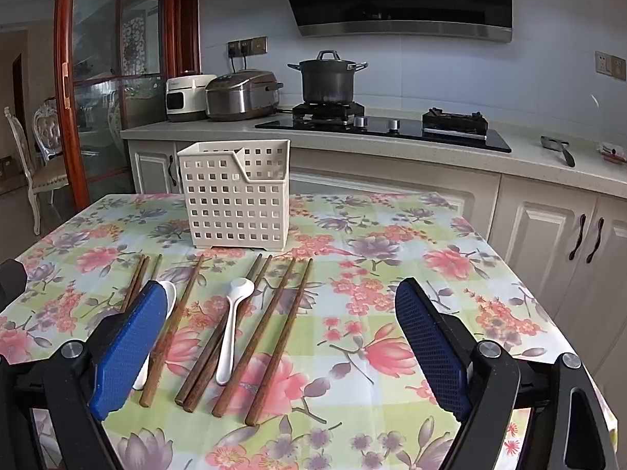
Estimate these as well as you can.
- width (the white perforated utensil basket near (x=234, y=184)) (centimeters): 15
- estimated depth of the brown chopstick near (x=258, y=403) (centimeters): 22
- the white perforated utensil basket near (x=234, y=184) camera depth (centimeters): 43
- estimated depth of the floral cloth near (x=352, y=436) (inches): 7
